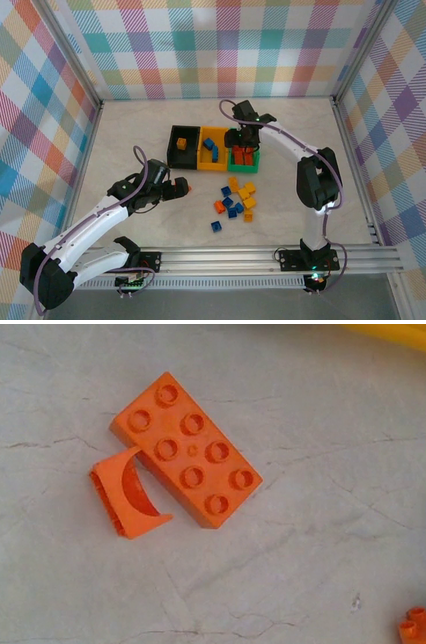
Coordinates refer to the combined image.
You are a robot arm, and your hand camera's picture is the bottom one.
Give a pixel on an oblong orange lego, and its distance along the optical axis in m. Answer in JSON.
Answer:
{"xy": [190, 452], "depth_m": 0.192}

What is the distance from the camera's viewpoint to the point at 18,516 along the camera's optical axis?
7.34 inches

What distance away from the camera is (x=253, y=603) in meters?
0.219

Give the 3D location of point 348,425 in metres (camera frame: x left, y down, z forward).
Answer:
(-0.072, -0.031, 0.244)

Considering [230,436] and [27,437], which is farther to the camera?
[230,436]

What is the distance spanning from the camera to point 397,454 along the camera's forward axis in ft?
0.834

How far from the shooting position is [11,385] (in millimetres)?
190

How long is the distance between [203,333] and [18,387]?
0.088 m

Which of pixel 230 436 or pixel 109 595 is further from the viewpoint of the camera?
pixel 230 436

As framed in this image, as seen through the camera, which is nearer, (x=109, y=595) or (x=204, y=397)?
(x=109, y=595)

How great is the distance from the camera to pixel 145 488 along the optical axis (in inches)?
8.09

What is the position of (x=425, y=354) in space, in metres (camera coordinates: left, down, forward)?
(-0.122, -0.074, 0.265)

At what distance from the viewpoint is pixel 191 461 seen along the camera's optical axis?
19.4cm

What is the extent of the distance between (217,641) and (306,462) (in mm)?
99

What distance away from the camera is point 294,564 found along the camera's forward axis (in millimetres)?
228

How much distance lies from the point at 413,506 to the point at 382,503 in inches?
0.85

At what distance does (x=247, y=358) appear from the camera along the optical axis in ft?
0.745

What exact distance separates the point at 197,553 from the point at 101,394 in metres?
0.084
